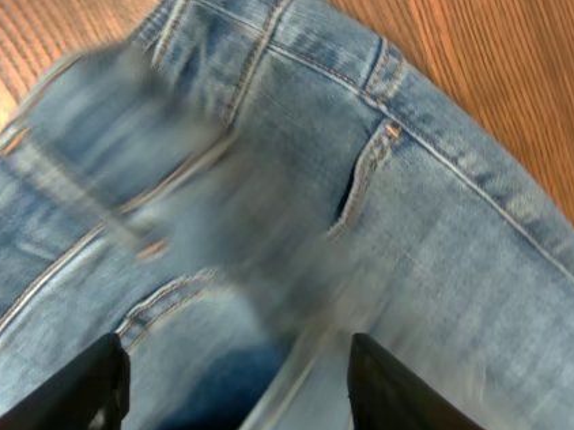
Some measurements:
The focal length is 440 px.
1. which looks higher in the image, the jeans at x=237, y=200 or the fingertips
The jeans at x=237, y=200
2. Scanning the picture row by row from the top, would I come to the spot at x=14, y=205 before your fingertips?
Yes
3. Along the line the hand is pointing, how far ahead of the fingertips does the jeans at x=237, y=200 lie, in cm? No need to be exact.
11
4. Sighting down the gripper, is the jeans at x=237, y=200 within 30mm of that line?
Yes
